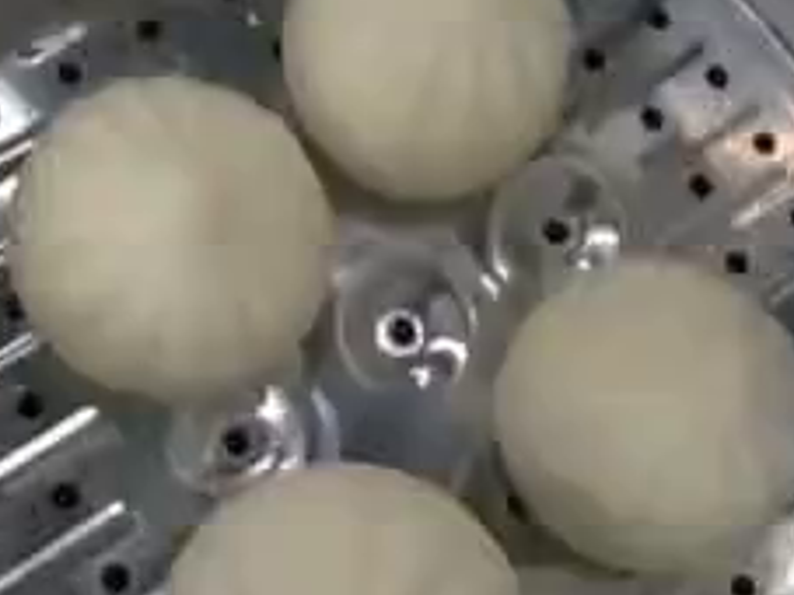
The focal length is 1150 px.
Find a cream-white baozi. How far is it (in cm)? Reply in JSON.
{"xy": [169, 208], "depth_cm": 23.6}
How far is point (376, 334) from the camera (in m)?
0.288
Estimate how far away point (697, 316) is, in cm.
25.2
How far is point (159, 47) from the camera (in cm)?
29.9
